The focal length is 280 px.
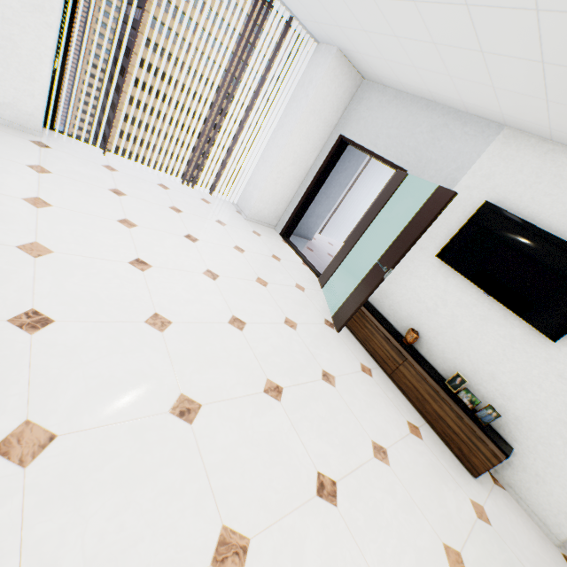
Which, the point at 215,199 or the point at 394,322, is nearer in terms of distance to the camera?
the point at 394,322

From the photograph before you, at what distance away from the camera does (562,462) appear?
268 cm

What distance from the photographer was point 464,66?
8.91 ft

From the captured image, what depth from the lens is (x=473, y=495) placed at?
8.50 feet

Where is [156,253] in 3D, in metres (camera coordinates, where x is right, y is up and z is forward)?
(-1.32, 0.31, 2.95)

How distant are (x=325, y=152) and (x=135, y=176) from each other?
10.6ft

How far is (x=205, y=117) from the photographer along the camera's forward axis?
64938mm

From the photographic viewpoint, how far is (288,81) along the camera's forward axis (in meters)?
4.95

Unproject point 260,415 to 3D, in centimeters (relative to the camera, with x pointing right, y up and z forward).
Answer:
(-17, -95, 204)

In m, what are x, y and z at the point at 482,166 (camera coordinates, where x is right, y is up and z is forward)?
(2.39, 1.41, 3.40)

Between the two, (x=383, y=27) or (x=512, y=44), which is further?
(x=383, y=27)

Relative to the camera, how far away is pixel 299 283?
435cm

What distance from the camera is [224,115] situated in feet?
219

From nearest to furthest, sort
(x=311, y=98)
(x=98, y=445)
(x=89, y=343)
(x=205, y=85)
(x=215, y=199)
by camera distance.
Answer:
(x=98, y=445) < (x=89, y=343) < (x=311, y=98) < (x=215, y=199) < (x=205, y=85)

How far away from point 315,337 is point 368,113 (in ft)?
12.4

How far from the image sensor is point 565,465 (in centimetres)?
266

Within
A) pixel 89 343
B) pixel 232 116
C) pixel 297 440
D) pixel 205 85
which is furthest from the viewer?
pixel 232 116

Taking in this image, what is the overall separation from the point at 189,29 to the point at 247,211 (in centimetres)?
6955

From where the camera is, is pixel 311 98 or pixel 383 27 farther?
pixel 311 98

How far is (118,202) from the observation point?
11.0 feet

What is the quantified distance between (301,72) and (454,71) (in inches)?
106

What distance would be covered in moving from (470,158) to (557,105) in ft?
3.53

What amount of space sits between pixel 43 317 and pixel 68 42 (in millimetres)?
3835
